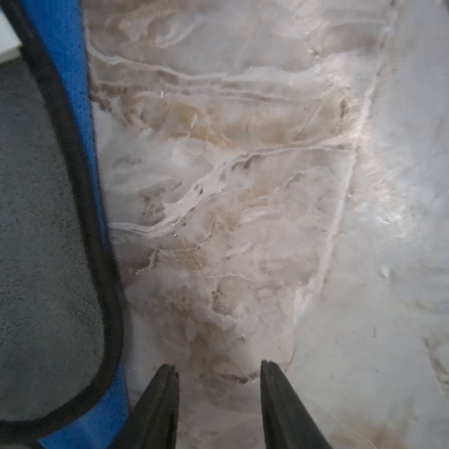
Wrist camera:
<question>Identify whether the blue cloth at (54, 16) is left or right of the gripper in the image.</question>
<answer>left</answer>
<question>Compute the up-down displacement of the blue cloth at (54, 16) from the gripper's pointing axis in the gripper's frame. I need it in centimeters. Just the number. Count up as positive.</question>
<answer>+11.8</answer>
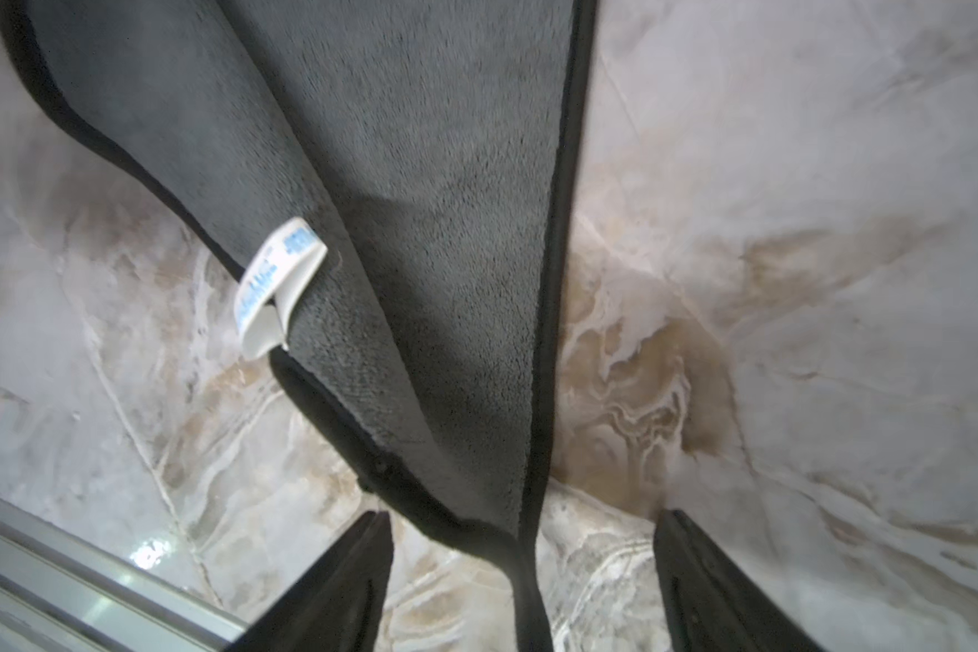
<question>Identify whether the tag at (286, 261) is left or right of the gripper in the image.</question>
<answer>left</answer>
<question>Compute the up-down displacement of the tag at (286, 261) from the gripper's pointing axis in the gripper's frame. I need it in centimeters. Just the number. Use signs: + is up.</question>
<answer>+5.2</answer>
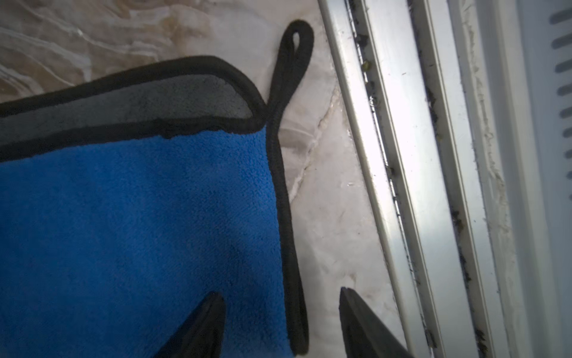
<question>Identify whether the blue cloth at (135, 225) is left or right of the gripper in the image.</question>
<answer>left</answer>
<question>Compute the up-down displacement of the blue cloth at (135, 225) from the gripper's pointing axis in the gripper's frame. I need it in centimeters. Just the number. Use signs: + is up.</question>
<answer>+1.3</answer>
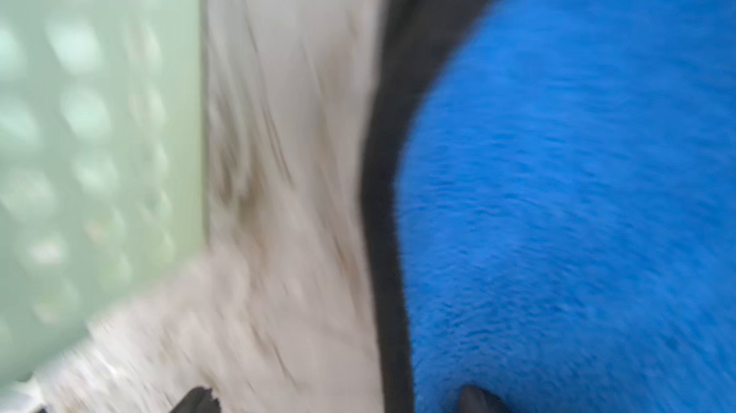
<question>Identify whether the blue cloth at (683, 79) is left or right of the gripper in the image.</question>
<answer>right</answer>
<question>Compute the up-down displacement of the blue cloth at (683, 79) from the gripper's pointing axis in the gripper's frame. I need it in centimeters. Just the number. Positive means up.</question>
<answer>+7.9</answer>
